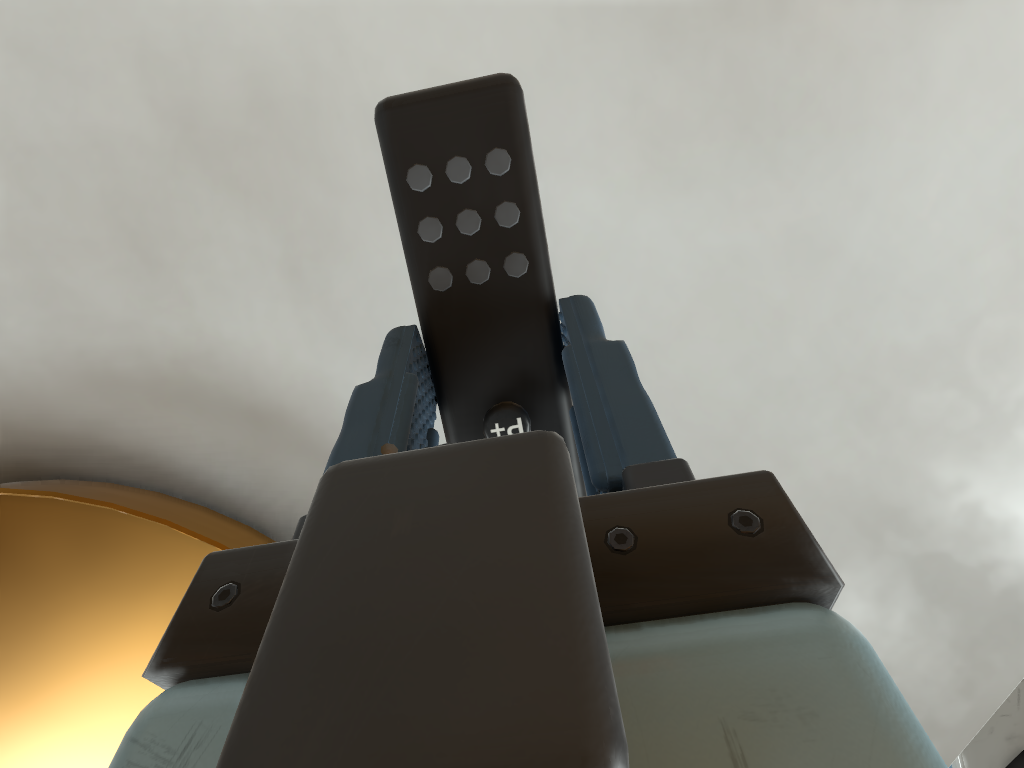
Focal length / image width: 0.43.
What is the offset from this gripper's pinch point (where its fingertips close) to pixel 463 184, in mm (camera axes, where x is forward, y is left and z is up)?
(-20, 9, 47)

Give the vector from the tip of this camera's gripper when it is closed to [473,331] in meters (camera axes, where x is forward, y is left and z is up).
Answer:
(-0.010, 0.006, 0.004)

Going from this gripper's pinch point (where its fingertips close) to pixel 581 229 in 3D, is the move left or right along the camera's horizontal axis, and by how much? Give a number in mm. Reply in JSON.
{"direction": "right", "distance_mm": 41}

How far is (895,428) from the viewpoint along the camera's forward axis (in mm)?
250

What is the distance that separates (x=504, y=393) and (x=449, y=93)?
9.1 cm

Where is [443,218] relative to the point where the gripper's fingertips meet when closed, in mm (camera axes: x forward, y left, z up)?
(-17, 15, 37)

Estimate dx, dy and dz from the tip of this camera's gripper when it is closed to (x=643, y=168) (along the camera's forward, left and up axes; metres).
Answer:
(0.067, -0.070, 0.092)

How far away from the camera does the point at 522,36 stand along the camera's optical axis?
0.213 m

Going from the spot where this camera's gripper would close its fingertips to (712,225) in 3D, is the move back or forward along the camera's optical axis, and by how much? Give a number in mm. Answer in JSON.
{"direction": "forward", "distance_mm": 72}

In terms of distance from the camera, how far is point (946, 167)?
0.221 m

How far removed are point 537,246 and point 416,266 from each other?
38 millimetres

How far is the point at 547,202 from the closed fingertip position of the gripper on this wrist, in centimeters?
10.8

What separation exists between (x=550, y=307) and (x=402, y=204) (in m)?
0.055

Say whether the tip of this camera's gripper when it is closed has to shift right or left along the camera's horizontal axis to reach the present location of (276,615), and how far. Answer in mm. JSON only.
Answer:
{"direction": "left", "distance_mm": 16}

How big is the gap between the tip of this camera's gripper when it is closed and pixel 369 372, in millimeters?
118

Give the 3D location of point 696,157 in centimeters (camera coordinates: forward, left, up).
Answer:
(22.3, -8.9, 11.0)

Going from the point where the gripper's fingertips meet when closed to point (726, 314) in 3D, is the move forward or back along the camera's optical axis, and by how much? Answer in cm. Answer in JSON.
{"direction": "forward", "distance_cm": 8.1}

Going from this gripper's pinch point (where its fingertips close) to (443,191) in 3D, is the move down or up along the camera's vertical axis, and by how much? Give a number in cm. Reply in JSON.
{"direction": "up", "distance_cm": 4.5}

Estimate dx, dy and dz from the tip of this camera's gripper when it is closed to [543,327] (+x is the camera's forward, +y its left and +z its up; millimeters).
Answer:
(-11, -16, 5)

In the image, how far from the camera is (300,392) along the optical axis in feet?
0.834
